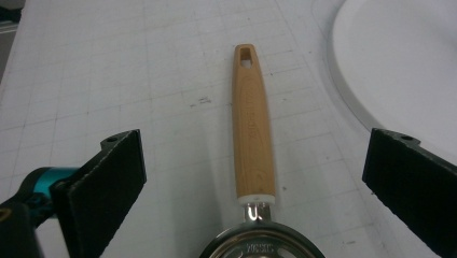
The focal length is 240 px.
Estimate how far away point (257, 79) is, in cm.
16.2
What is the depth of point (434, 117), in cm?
14.5
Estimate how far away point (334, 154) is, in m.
0.150
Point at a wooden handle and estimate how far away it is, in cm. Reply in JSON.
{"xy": [254, 171], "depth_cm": 12.8}
